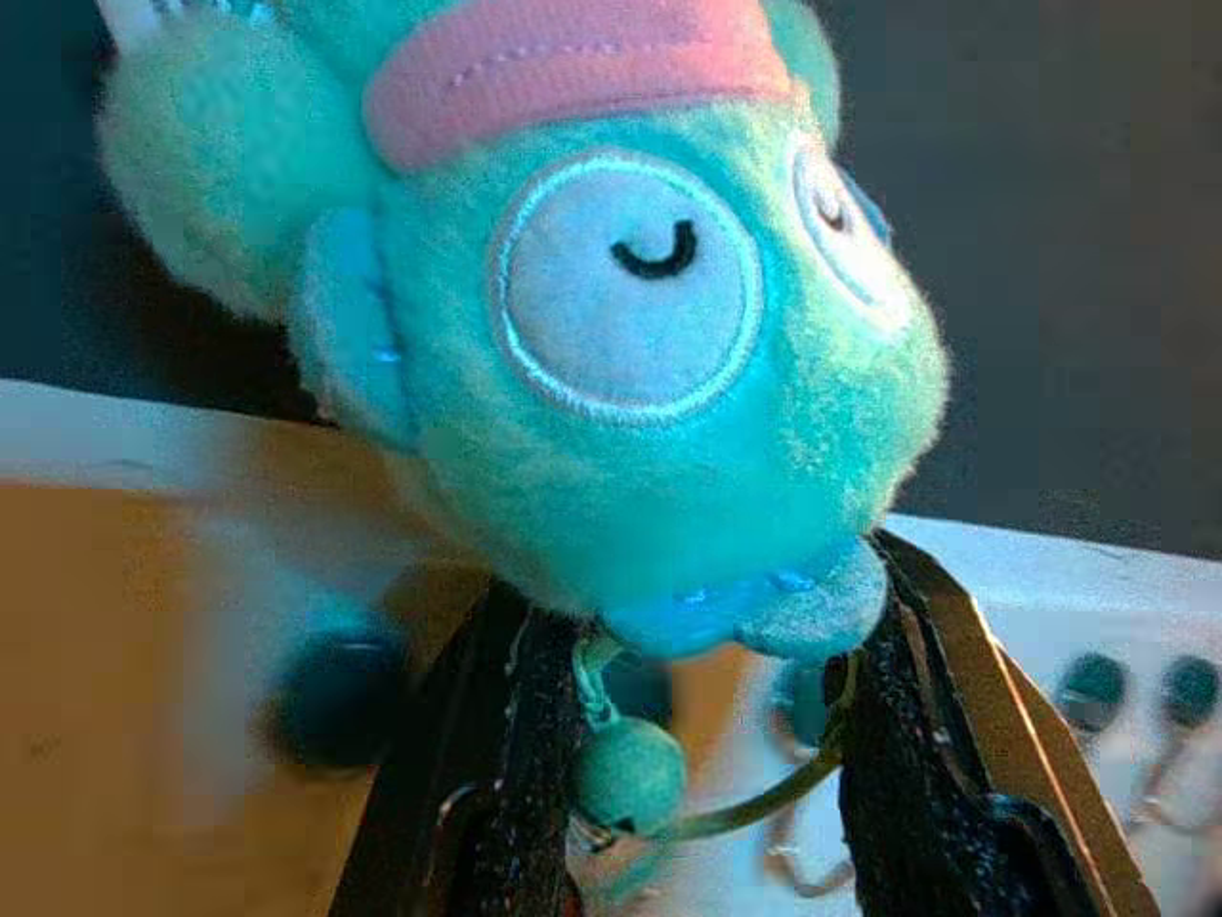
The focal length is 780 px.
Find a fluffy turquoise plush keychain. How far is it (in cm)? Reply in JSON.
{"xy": [562, 247], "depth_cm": 6.5}
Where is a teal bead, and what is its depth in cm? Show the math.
Pixel: (631, 774)
Opposite edges: (620, 830), (639, 721)
Size in the image = sqrt((639 - 620)**2 + (830 - 721)**2) = 111 px
Real size ~ 1.2 cm
Distance from the camera = focal length * real size / size in the image = 780 * 1.2 / 111 = 8.4 cm
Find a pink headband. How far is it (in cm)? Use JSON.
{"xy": [489, 67], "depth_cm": 6.5}
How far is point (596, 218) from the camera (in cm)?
6.5
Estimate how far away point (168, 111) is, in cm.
6.8
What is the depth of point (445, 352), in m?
0.067
